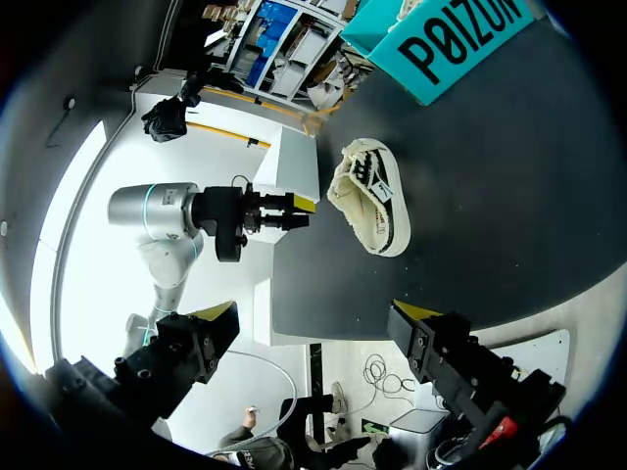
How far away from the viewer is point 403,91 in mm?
357

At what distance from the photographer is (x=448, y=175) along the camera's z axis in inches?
10.16

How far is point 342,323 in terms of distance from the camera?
40.9cm

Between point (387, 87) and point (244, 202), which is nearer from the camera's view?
point (244, 202)

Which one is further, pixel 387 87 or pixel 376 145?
pixel 387 87

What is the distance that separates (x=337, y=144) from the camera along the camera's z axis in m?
0.58

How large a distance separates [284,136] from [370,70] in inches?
51.64

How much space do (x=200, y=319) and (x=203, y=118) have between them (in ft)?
7.72

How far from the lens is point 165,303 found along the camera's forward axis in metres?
0.34

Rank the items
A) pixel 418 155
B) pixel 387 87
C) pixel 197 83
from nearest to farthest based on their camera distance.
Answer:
pixel 418 155 < pixel 387 87 < pixel 197 83

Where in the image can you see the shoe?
(371,201)

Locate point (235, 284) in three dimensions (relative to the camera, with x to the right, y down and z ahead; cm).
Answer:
(-64.3, 41.4, 153.9)

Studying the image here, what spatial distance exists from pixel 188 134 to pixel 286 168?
1.77 m

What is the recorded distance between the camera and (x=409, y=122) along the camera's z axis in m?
0.34

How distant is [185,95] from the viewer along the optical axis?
1397mm

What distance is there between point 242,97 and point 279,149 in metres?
1.78

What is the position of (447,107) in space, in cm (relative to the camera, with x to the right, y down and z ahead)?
(23.1, -22.1, 25.8)

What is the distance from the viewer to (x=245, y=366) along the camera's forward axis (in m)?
1.36
